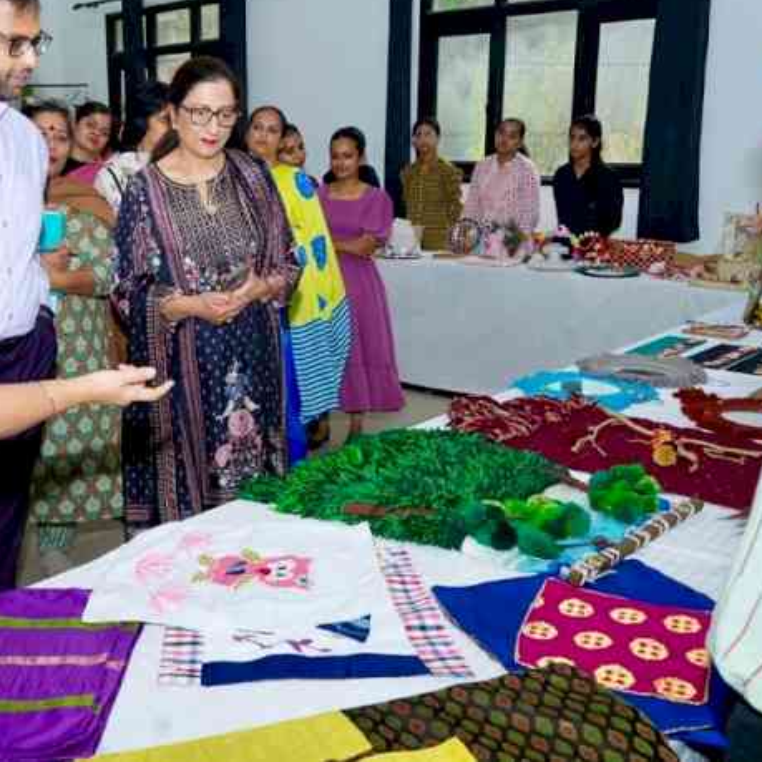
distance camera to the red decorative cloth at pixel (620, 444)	230 centimetres
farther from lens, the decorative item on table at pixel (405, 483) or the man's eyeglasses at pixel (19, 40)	The man's eyeglasses
